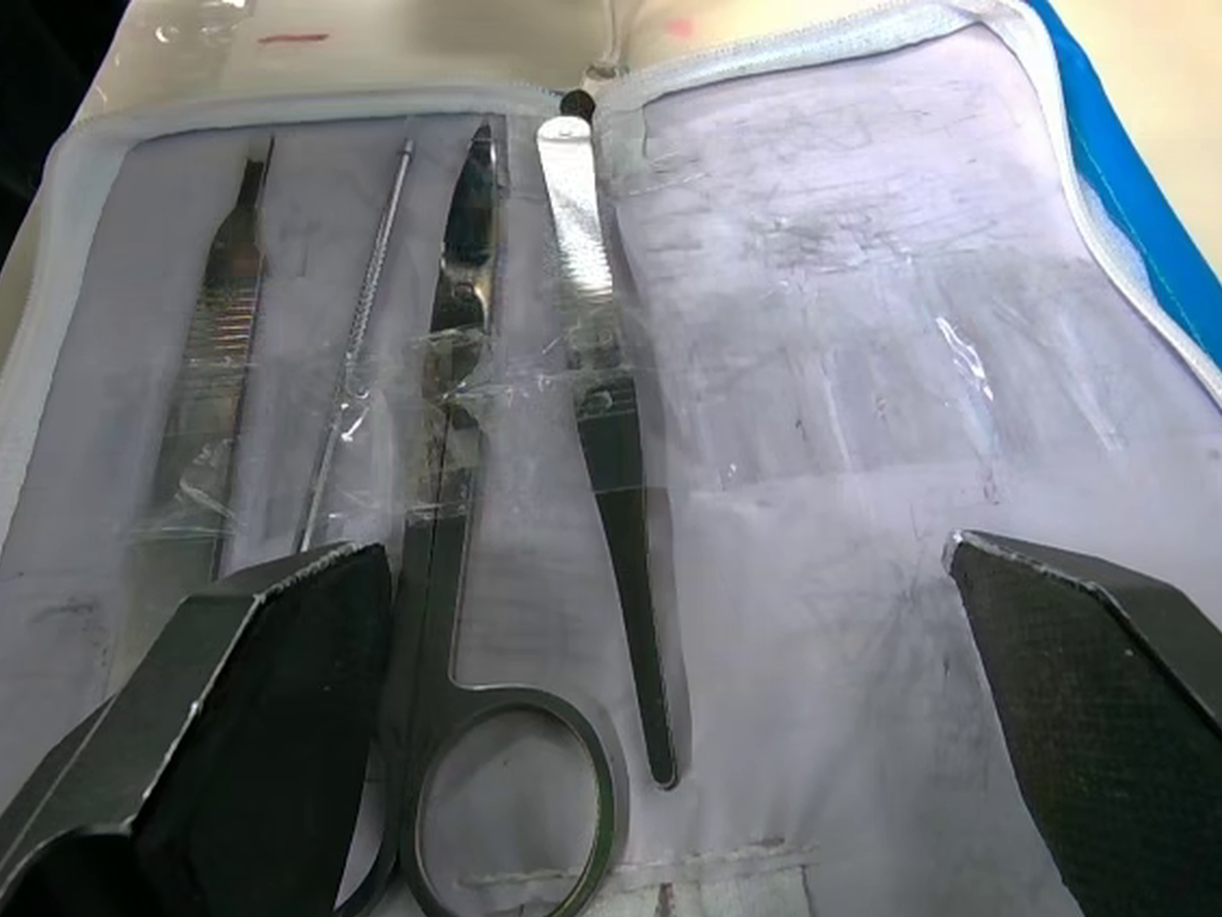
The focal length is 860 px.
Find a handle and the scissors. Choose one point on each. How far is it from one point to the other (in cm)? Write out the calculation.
Handle: pixel (487, 701), depth: about 9.3 cm
Scissors: pixel (431, 712), depth: about 9.4 cm
Difference in the image plane: about 0.6 cm
Depth difference = 9.4 - 9.3 = 0.1 cm
Straight-line distance = sqrt(difference in the image plane^2 + depth difference^2) = sqrt(0.6^2 + 0.1^2) = 0.6 cm
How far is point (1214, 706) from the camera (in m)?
0.06
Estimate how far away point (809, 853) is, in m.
0.08
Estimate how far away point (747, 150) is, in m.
0.14
